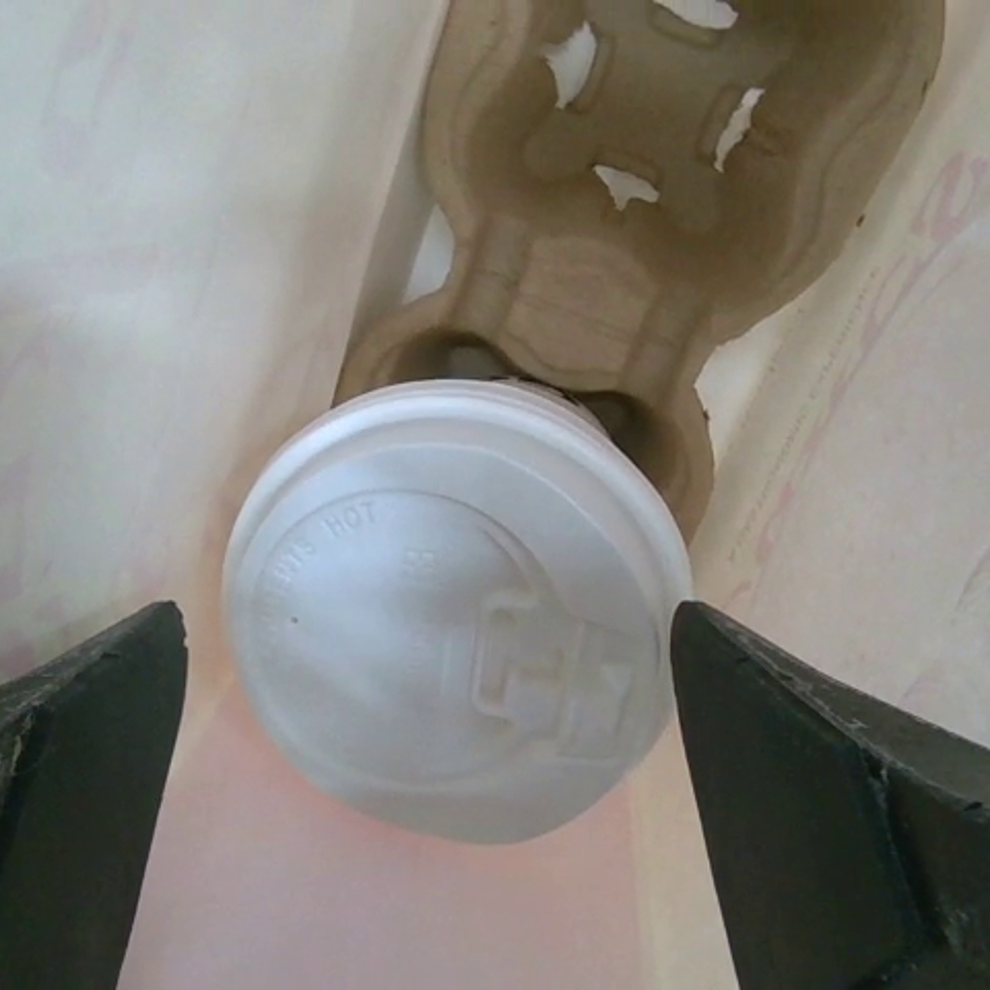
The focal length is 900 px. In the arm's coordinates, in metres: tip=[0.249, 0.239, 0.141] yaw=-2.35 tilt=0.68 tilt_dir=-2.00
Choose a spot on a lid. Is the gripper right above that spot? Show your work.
Lid: pixel (454, 588)
Where the gripper would land: (428, 624)
Error right in the image ≈ 0.004 m
Error up in the image ≈ 0.007 m
Image right, in the arm's axes = (cos(yaw), sin(yaw)) = (cos(-2.35), sin(-2.35)) = (-0.703, -0.711)
Image up, in the arm's axes = (-sin(yaw), cos(yaw)) = (0.711, -0.703)
Move = error right × image right + error up × image up = 0.004 × (-0.703, -0.711) + 0.007 × (0.711, -0.703) = (0.002, -0.008) m
Goal = tip + move = (0.249, 0.239) + (0.002, -0.008) = (0.251, 0.231) m
Distance to move = √(0.002² + (-0.008)²) = 0.008 m
Lined up (within 0.02 m)? 0.008 < 0.02, so yes
